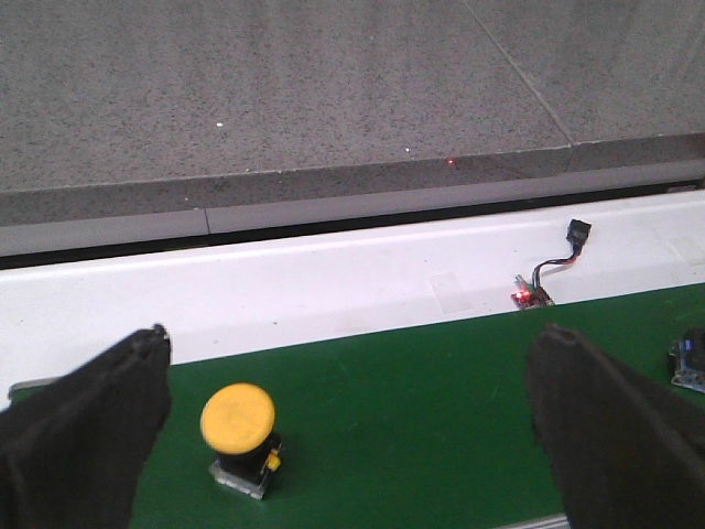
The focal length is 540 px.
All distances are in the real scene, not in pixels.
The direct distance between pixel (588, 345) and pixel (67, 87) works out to 24 in.
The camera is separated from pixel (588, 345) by 4 in.
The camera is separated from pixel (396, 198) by 23 in.
